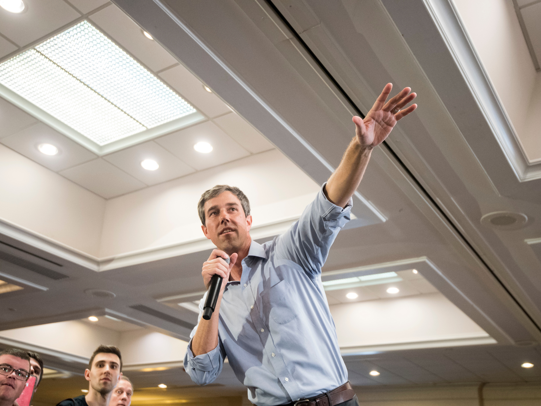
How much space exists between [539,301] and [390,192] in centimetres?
273

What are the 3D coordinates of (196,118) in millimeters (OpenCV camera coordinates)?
(-662, -757, 4464)

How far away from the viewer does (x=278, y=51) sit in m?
2.65

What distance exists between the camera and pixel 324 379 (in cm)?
134

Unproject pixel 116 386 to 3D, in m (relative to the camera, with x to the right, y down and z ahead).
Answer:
(-1.27, 1.52, 4.13)

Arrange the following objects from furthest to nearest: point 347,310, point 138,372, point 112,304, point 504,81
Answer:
point 138,372 → point 347,310 → point 112,304 → point 504,81

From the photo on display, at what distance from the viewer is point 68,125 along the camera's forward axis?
4.67 m

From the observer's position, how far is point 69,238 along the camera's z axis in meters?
5.35

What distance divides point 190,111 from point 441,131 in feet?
7.41

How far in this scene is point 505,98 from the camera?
3248 millimetres

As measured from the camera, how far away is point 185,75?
3.95 metres

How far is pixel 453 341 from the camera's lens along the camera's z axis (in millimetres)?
7174

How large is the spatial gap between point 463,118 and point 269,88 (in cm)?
120

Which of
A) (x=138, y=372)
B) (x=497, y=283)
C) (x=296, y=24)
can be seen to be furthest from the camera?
(x=138, y=372)

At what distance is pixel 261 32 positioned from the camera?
8.37 ft

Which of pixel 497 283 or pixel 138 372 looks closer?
pixel 497 283

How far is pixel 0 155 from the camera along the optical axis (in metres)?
4.95

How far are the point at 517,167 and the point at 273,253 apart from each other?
2.52 meters

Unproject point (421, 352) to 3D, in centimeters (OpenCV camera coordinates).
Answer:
(234, 232, 767)

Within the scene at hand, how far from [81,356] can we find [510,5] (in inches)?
364

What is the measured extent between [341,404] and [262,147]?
12.2ft

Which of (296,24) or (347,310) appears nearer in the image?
(296,24)

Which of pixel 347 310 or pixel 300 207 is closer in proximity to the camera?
pixel 300 207
